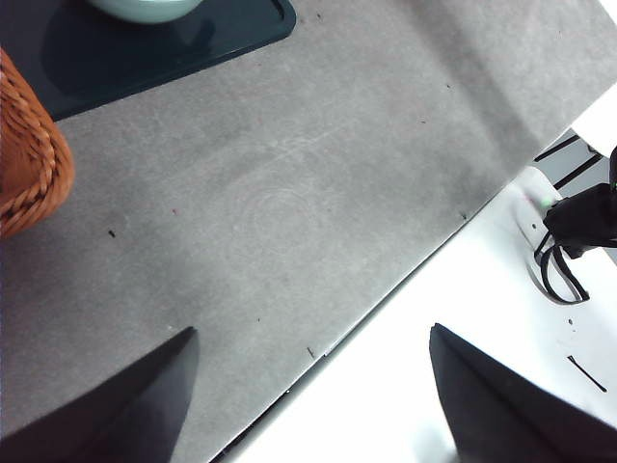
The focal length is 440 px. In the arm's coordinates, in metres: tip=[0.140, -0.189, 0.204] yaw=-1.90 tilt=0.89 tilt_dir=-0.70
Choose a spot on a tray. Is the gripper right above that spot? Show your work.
Tray: at (146, 58)
Going straight down, the gripper lands at: (197, 398)
Error right in the image ≈ -0.070 m
Error up in the image ≈ 0.237 m
Image right, in the arm's axes = (cos(yaw), sin(yaw)) = (cos(-1.90), sin(-1.90)) = (-0.323, -0.946)
Image up, in the arm's axes = (-sin(yaw), cos(yaw)) = (0.946, -0.323)
Move = error right * image right + error up * image up = -0.070 * (-0.323, -0.946) + 0.237 * (0.946, -0.323) = (0.247, -0.010) m
Target = tip + move = (0.140, -0.189) + (0.247, -0.010) = (0.387, -0.199) m
Length of the move = sqrt(0.247^2 + (-0.010)^2) = 0.247 m
Lined up (within 0.02 m)? 0.247 >= 0.02, so no
